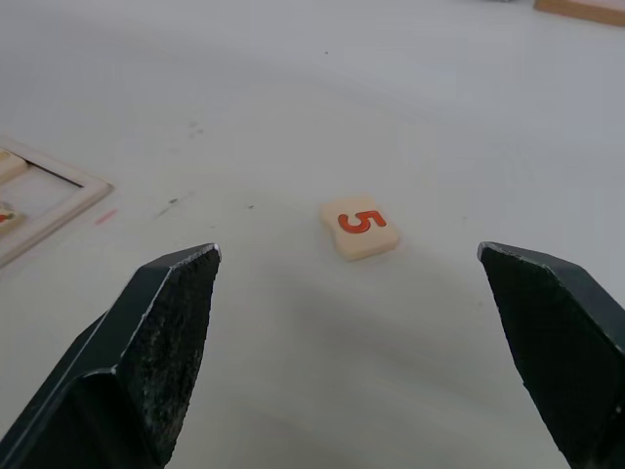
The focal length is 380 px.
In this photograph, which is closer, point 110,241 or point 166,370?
point 166,370

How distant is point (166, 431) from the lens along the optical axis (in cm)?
6.7

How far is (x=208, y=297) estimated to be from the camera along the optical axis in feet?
0.310

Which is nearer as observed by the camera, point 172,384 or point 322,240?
point 172,384

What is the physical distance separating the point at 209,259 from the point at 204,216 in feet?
0.294

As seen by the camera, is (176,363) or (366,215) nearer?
(176,363)

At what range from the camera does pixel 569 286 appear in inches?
2.70

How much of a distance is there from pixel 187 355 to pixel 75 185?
160 millimetres

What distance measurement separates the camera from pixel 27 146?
0.716 ft

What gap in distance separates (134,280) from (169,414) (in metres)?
0.025

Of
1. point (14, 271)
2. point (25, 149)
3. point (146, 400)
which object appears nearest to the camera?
point (146, 400)

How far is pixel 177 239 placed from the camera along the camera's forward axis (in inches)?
6.77

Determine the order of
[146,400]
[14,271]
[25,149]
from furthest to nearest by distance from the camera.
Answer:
[25,149], [14,271], [146,400]

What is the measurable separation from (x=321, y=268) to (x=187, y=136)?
0.421 ft

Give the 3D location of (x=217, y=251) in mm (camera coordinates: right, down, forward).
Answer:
(-25, 5, 103)

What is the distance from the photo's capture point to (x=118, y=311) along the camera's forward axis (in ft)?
0.209

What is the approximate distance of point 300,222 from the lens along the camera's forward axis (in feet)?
0.592

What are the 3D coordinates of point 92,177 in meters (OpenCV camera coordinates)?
(-0.115, -0.029, 0.199)

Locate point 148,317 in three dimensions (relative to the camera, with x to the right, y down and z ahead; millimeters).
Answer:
(-27, 14, 64)

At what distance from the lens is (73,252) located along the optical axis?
0.165 meters

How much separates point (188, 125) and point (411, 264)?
16.3 cm

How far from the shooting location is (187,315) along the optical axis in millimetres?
79
